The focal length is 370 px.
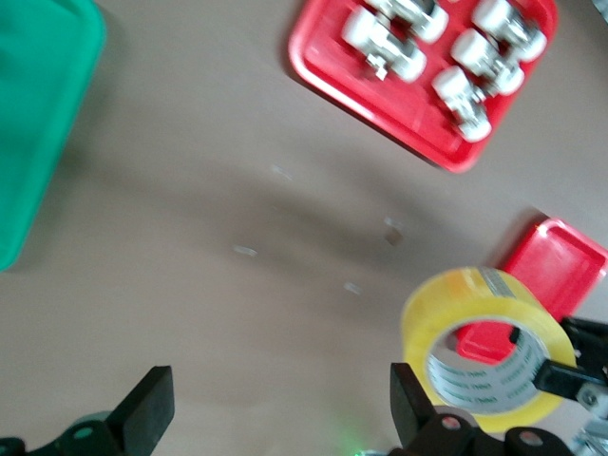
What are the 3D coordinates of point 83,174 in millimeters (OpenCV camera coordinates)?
(-268, -69, 437)

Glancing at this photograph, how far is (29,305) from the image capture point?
481 millimetres

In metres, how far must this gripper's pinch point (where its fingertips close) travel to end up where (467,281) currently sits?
0.25

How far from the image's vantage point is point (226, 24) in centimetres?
42.2

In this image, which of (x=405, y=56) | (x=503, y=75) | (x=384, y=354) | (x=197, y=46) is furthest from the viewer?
(x=384, y=354)

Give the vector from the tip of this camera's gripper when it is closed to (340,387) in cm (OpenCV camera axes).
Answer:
(7.7, 24.7, 56.9)

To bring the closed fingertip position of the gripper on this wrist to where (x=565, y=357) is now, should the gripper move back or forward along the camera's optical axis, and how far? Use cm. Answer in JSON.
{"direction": "forward", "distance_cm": 16.6}

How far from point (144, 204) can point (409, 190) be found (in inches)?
15.61

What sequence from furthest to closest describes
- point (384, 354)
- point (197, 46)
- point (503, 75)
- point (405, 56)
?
point (384, 354), point (503, 75), point (405, 56), point (197, 46)

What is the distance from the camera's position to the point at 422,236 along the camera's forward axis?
0.64 meters

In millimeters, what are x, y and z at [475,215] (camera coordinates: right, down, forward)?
(303, -31, 659)

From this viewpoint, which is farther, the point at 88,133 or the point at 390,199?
the point at 390,199

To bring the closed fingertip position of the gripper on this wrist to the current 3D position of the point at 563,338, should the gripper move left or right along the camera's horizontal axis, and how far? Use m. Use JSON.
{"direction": "right", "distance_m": 0.240}

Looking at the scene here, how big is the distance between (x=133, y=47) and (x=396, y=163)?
0.38 metres

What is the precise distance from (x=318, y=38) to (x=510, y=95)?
31.0 centimetres

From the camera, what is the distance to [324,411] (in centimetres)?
74.9

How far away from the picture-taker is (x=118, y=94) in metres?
0.41

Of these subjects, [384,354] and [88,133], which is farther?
[384,354]

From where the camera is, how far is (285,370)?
2.199 feet

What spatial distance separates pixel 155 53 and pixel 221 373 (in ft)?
1.62

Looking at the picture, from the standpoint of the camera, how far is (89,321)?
51.6 cm

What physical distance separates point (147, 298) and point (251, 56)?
36.0 centimetres

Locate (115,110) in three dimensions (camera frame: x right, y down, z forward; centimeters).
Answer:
(-22.1, -14.0, 42.1)

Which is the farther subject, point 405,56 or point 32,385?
point 32,385

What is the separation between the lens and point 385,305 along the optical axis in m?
0.68

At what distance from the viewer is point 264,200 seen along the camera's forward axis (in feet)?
1.72

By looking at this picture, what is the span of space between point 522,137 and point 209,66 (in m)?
0.52
